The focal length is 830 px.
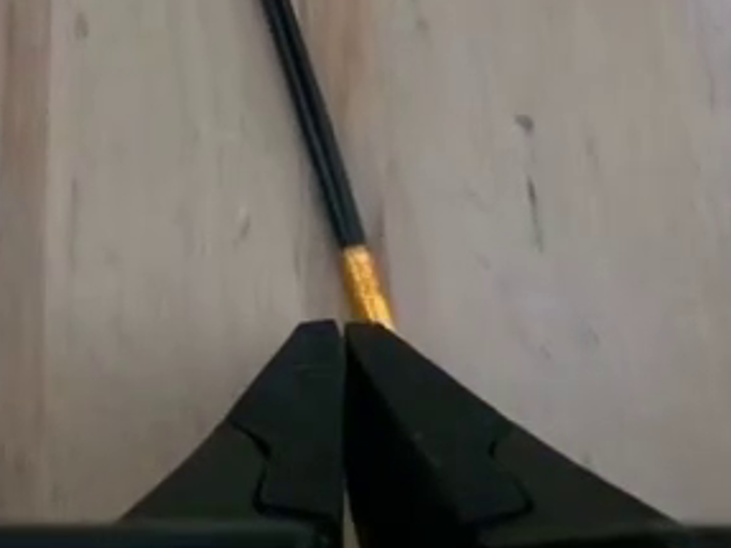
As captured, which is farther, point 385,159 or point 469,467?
point 385,159

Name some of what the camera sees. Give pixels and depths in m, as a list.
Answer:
- brush [278,14]: 0.121 m

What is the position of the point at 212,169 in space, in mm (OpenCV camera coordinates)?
(-22, -15, 114)

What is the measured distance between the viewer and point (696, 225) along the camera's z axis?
12.6cm

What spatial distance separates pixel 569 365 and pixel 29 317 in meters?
0.072

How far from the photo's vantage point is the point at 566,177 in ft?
0.406

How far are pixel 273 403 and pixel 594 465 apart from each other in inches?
2.06

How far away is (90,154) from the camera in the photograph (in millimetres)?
111

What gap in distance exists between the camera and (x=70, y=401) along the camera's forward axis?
103 mm

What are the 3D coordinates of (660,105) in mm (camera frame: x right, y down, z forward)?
(44, -26, 130)

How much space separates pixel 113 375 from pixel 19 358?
0.012 meters

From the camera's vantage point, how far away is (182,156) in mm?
114

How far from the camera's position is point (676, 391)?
0.118 metres

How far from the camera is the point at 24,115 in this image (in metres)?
0.111

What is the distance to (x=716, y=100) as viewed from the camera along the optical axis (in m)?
0.132

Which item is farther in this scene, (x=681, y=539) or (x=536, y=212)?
(x=536, y=212)
